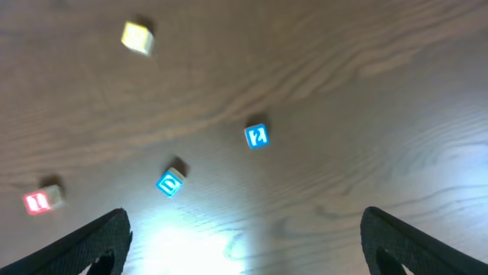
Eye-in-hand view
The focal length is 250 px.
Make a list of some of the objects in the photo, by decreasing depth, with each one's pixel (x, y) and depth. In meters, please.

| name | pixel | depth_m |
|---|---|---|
| blue letter cube | [256, 135] | 0.370 |
| blue letter cube | [171, 180] | 0.368 |
| yellow cube | [136, 37] | 0.349 |

